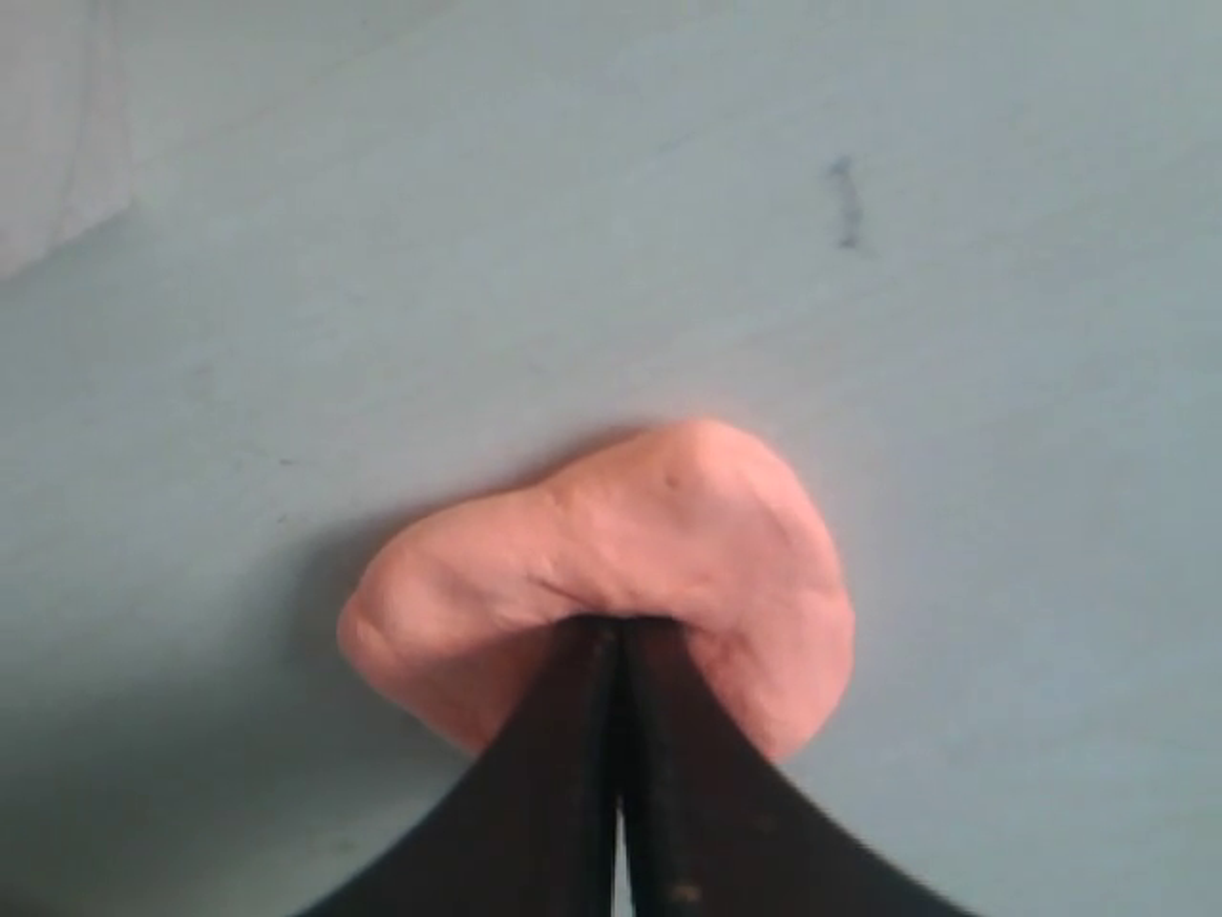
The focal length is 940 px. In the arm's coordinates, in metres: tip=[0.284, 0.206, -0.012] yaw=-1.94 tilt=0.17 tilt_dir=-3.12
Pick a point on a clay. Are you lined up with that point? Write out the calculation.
Clay: at (684, 524)
Where the gripper would land: (613, 620)
Error right in the picture ≈ 0.007 m
Error up in the picture ≈ 0.023 m
Picture right, in the arm's axes = (cos(yaw), sin(yaw)) = (cos(-1.94), sin(-1.94)) = (-0.361, -0.933)
Picture up, in the arm's axes = (-sin(yaw), cos(yaw)) = (0.933, -0.361)
Move = error right × picture right + error up × picture up = 0.007 × (-0.361, -0.933) + 0.023 × (0.933, -0.361) = (0.019, -0.015) m
Goal = tip + move = (0.284, 0.206) + (0.019, -0.015) = (0.303, 0.191) m
Distance to move = √(0.019² + (-0.015)²) = 0.024 m
Lined up (within 0.02 m)? 0.024 ≥ 0.02, so no
